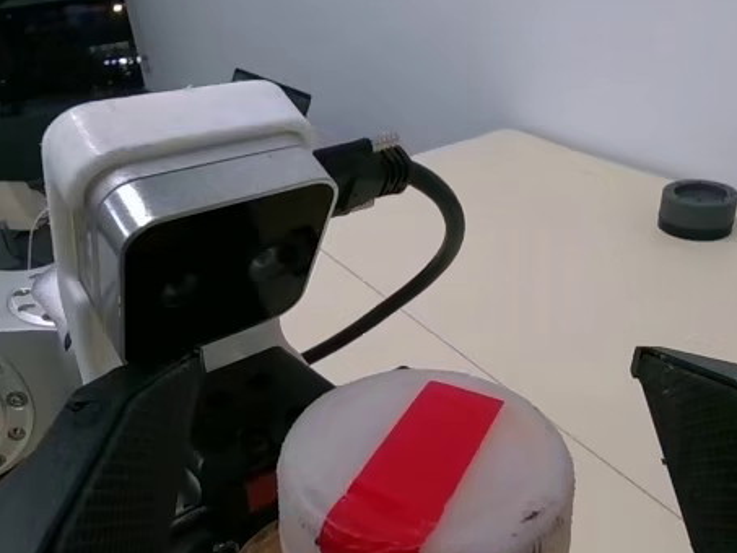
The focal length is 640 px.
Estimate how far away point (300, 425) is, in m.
0.10
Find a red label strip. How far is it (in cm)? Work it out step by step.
Position in the image: (375, 531)
Opposite edges: (354, 480), (439, 517)
Size in the image = √((439 − 354)² + (517 − 480)²) = 93 px
Actual size ≈ 1.2 cm
Distance = focal length × actual size ÷ size in the image = 640 × 1.2 ÷ 93 = 8.3 cm
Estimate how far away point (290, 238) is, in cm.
11.9
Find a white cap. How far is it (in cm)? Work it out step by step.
Position in the image: (425, 482)
Opposite edges: (280, 523), (570, 523)
Size in the image = 570 − 280 = 290 px
Actual size ≈ 3.9 cm
Distance = focal length × actual size ÷ size in the image = 640 × 3.9 ÷ 290 = 8.6 cm
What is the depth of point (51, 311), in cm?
19.1
